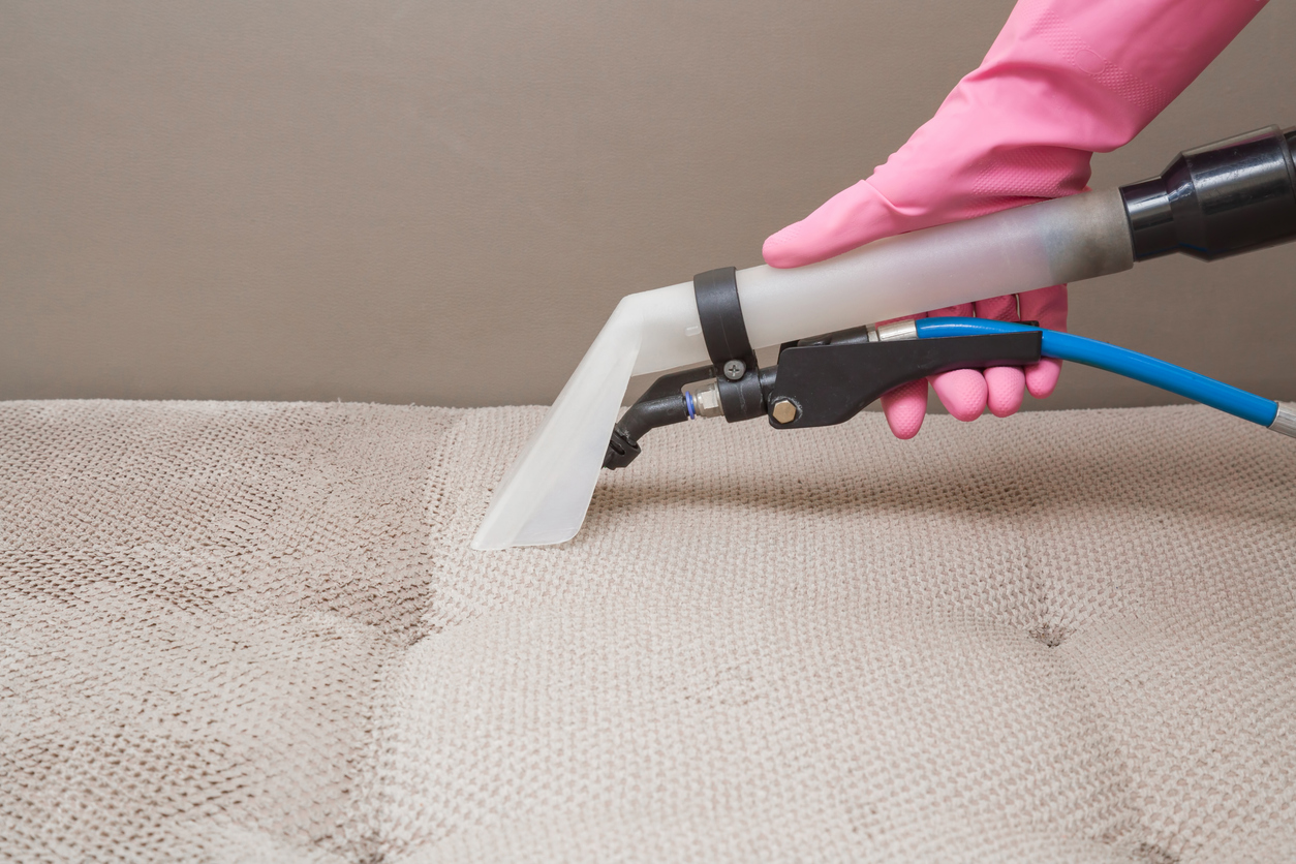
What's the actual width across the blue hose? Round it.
~1 centimeter
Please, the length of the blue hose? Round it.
~17 centimeters
